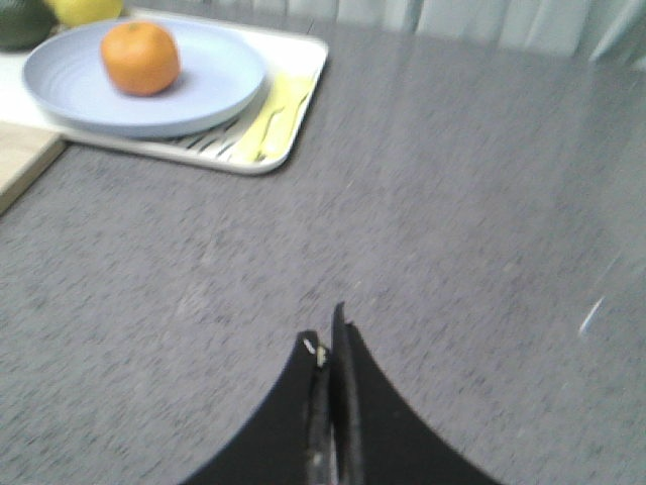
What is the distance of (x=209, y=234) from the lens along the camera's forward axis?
1.227 feet

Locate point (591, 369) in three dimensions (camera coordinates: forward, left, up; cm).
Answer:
(31.9, -17.3, -8.8)

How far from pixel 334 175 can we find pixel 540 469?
0.886ft

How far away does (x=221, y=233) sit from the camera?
1.233 ft

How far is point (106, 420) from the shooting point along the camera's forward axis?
268mm

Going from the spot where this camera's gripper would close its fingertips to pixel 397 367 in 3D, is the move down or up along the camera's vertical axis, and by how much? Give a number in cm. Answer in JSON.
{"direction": "down", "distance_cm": 5.2}

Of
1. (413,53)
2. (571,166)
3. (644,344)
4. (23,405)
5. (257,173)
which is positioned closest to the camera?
(23,405)

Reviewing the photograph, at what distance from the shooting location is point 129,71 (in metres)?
0.455

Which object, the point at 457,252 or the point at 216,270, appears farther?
the point at 457,252

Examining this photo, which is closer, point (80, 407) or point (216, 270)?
point (80, 407)

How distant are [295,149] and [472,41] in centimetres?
36.3

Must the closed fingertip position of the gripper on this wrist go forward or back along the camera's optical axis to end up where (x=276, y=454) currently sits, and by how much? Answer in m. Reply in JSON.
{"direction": "back", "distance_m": 0.049}

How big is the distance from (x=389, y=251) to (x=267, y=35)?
0.371 metres

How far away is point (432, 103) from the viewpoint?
55.2cm

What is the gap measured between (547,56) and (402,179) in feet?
1.206

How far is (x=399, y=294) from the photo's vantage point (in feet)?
1.145

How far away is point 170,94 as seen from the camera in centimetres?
50.9

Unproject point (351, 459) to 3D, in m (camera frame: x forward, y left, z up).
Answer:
(0.068, -0.004, -0.031)

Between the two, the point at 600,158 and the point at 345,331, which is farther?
the point at 600,158

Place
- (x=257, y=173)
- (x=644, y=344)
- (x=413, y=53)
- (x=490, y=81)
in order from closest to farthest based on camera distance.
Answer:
1. (x=644, y=344)
2. (x=257, y=173)
3. (x=490, y=81)
4. (x=413, y=53)

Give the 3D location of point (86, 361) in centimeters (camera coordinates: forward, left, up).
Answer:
(29.2, 13.6, -7.6)

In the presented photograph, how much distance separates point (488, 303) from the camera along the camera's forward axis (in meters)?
0.351

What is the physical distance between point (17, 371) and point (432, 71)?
0.526 metres

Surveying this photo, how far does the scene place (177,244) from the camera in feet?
1.196

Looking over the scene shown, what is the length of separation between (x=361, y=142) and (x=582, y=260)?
218 mm

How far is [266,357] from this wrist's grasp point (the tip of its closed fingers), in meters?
0.196

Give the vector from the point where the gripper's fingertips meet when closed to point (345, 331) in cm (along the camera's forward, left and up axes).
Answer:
(-0.6, -0.3, 1.0)
